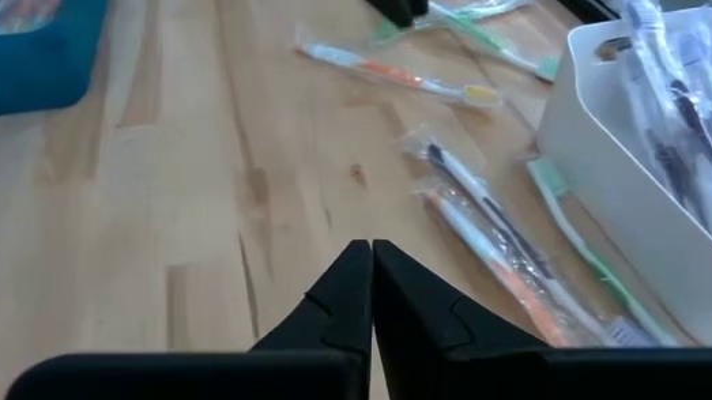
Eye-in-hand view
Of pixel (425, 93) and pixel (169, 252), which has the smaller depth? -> pixel (169, 252)
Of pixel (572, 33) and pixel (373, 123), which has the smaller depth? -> pixel (572, 33)
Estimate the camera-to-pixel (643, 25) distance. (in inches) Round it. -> 11 inches
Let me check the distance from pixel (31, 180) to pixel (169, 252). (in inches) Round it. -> 5 inches
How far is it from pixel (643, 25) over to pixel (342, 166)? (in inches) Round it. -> 8 inches
